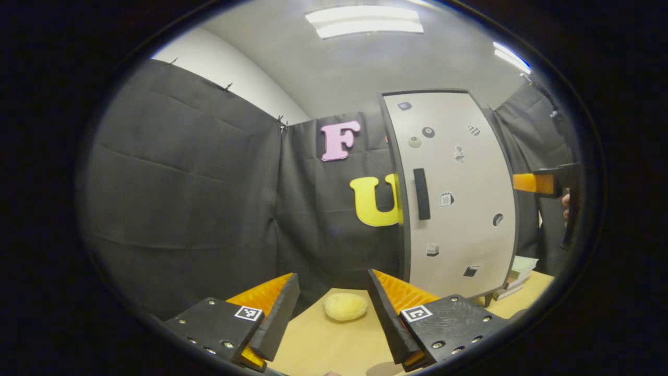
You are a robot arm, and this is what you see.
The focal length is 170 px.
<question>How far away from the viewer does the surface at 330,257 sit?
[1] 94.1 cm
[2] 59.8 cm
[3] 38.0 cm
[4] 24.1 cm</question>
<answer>1</answer>
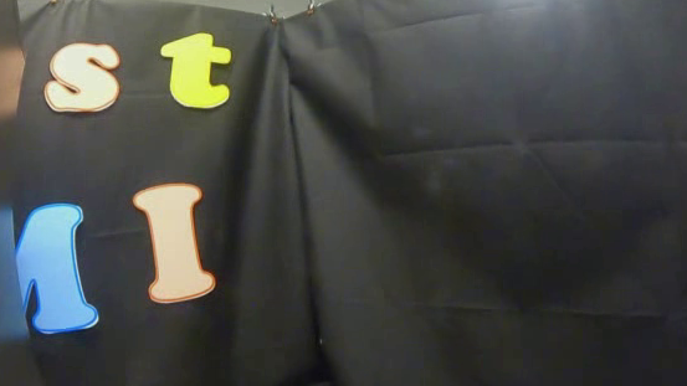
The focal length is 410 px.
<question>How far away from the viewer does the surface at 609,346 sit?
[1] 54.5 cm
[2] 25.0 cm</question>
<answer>1</answer>
